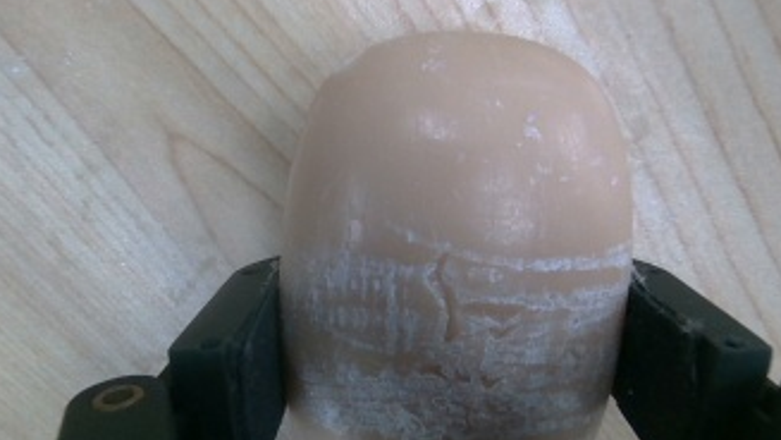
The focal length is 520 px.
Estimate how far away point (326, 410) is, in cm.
7.5
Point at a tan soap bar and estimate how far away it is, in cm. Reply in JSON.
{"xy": [459, 290], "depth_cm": 6.5}
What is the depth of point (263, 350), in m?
0.073
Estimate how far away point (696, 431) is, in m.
0.069
